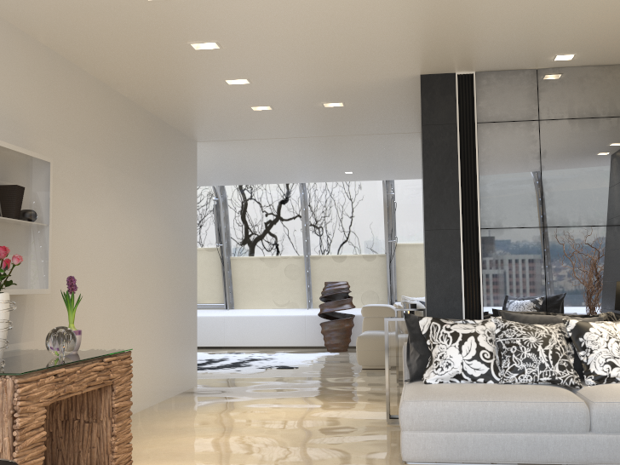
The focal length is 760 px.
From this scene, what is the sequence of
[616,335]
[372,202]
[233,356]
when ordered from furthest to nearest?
[372,202] > [233,356] > [616,335]

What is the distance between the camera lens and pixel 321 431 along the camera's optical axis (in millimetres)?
5988

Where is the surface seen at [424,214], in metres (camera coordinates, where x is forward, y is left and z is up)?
(6.23, -0.95, 0.15)

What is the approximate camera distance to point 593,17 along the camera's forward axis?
5.01m

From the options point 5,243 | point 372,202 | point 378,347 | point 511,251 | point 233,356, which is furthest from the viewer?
point 372,202

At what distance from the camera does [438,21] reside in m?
5.05

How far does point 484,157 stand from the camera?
20.3 ft

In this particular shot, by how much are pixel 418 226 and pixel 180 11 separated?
961 centimetres

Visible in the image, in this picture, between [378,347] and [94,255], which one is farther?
[378,347]

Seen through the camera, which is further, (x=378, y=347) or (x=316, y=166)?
(x=316, y=166)

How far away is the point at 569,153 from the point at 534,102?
0.50 meters

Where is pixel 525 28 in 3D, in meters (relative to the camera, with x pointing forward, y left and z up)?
(5.21, -1.49, 1.41)

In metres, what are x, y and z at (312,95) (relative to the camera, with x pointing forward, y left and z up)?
(6.98, -0.03, 1.27)

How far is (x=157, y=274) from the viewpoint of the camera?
766cm

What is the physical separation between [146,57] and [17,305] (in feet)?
6.84

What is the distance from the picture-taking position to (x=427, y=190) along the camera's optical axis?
6238 millimetres

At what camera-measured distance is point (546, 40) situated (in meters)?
5.47

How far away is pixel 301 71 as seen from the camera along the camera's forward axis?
6.20 meters

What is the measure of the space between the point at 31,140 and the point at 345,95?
2.93m

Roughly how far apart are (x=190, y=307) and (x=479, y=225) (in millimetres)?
3871

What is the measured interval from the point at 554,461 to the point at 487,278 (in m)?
1.81

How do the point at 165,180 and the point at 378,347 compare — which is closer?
the point at 165,180

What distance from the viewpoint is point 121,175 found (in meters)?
6.78
